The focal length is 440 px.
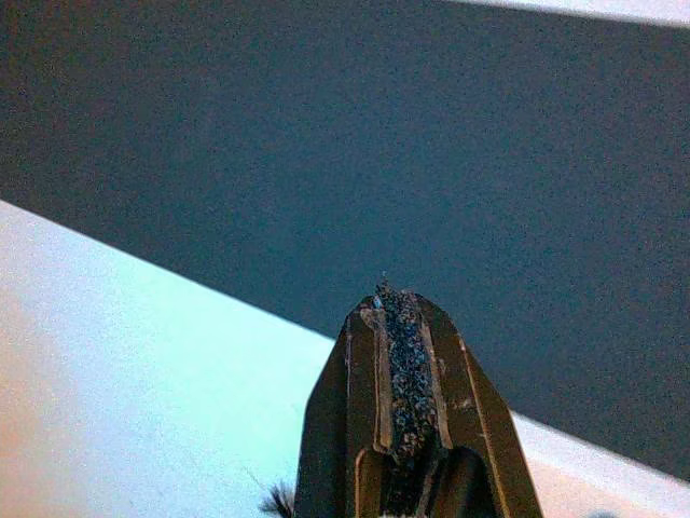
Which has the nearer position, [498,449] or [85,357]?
[498,449]

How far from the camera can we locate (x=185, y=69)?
30.1cm

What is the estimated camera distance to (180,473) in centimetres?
22.4

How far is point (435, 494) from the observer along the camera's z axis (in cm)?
6.9

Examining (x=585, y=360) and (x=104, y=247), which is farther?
(x=104, y=247)

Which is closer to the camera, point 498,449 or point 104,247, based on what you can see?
point 498,449

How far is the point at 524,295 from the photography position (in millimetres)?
224

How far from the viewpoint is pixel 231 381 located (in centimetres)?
23.4

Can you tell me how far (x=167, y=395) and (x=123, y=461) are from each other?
0.040m

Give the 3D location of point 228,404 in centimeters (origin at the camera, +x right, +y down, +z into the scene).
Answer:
(-6.2, 7.9, 23.0)

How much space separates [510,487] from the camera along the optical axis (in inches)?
2.45

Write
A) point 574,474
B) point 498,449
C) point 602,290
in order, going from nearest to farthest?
point 498,449 → point 574,474 → point 602,290

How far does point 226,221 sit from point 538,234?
0.181m

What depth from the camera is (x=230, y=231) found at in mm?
270

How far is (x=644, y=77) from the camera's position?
227 mm

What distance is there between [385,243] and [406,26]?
135 millimetres

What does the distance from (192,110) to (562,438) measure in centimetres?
28.7

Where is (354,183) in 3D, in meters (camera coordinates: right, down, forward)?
(0.005, -0.041, 0.256)

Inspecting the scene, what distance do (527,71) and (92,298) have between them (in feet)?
0.967

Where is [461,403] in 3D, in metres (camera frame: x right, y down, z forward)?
(0.019, 0.025, 0.072)

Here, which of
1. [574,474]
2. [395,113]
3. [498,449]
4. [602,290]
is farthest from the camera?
[395,113]

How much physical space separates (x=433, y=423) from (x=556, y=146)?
0.209 m

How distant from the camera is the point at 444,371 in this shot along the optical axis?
7.7 centimetres
